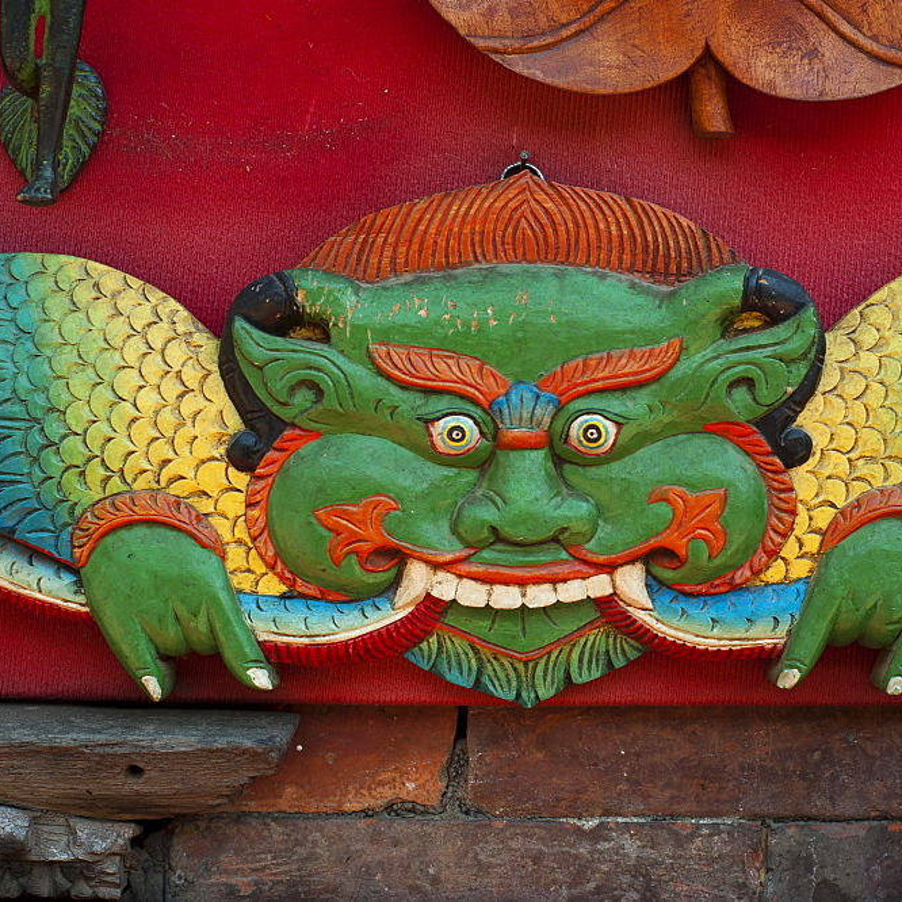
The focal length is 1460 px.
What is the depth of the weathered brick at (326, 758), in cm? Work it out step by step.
Endpoints: (226, 805), (438, 804)
True span ~ 30.3 cm
Span in pixels = sqrt((438 - 226)**2 + (805 - 804)**2) = 212 px
Depth = focal length * true span / span in pixels = 1460 * 30.3 / 212 = 208.7 cm
